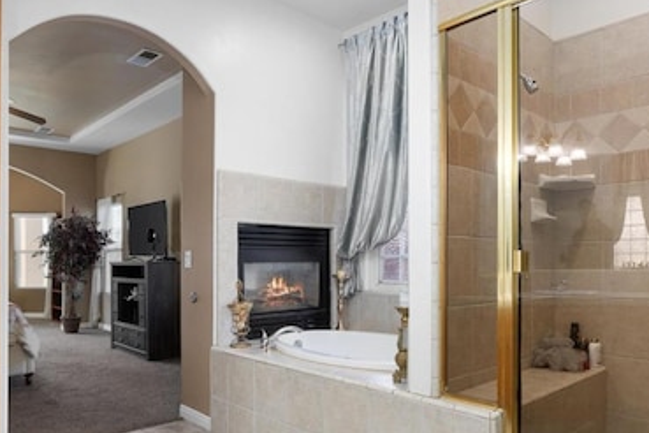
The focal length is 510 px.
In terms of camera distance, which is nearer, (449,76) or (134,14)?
(449,76)

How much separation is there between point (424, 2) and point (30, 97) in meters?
5.59

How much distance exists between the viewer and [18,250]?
30.4 ft

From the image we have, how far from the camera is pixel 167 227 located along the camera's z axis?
6.54 metres

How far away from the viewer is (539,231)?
6.85ft

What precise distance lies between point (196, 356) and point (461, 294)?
2.06 metres

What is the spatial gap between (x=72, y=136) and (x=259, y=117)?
18.6 feet

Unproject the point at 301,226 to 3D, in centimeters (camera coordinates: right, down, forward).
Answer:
(-16, 8, 377)

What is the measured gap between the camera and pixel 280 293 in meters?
3.74

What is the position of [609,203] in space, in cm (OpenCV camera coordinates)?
(129, -5, 226)

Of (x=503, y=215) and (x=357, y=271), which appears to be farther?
(x=357, y=271)

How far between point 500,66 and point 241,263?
6.90 ft

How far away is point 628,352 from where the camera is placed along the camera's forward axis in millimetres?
2189

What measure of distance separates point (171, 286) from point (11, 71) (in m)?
2.72

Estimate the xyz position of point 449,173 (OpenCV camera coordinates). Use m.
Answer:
(0.53, -0.18, 2.15)

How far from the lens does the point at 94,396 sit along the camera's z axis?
13.5 ft

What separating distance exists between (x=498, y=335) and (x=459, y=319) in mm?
177

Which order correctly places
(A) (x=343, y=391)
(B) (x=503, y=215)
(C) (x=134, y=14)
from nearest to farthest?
(B) (x=503, y=215), (A) (x=343, y=391), (C) (x=134, y=14)

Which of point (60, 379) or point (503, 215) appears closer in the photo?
point (503, 215)

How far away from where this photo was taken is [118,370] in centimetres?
514

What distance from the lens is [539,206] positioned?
2.12m

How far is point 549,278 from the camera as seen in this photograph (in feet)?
7.03

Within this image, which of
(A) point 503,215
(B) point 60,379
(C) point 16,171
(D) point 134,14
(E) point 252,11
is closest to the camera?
(A) point 503,215
